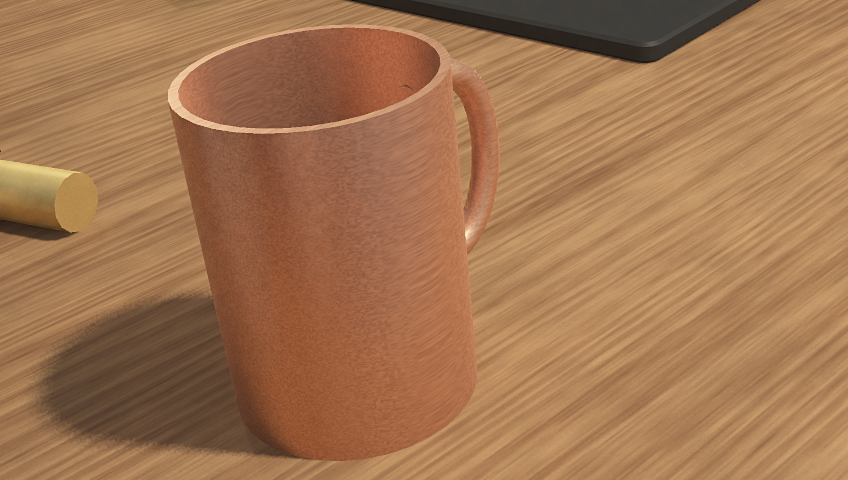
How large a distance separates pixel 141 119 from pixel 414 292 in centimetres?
32.4

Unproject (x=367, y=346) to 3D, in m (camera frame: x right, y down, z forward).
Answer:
(-0.016, 0.031, 0.318)

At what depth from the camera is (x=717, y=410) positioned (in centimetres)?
34.2

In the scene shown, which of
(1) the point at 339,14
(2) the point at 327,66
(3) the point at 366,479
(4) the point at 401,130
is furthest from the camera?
(1) the point at 339,14

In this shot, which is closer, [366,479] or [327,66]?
[366,479]

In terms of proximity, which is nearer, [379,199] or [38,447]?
[379,199]

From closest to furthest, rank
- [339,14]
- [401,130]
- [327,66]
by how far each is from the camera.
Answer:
[401,130], [327,66], [339,14]

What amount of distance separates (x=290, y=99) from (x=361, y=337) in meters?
0.09

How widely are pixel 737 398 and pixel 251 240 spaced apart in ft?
0.53

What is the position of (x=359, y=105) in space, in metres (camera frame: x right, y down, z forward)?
(-0.021, -0.045, 0.363)

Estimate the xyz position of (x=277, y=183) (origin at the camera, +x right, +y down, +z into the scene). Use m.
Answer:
(-0.039, -0.015, 0.291)

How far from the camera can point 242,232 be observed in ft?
1.00

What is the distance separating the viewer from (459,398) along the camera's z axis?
0.35m

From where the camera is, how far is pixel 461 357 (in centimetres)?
34.6

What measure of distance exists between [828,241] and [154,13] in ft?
1.65

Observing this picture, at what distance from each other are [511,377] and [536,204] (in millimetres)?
121

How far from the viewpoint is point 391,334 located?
31.9 cm

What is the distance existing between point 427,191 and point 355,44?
0.07 m

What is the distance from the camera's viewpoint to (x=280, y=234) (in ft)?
0.98

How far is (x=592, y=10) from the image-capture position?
2.102 feet

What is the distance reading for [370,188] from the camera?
0.967 ft

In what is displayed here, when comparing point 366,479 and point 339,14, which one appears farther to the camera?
point 339,14

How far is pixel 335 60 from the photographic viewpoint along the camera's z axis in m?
0.36
